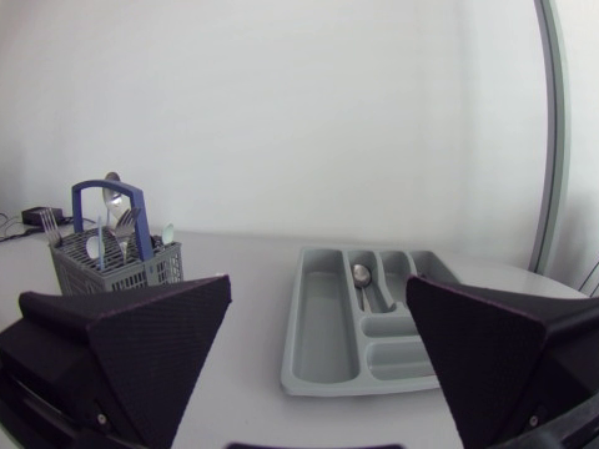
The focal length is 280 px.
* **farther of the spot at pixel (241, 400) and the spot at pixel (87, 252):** The spot at pixel (87, 252).
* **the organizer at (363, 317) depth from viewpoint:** 35.0 cm.
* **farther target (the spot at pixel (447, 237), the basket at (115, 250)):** The spot at pixel (447, 237).
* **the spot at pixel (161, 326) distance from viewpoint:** 6.1 cm.
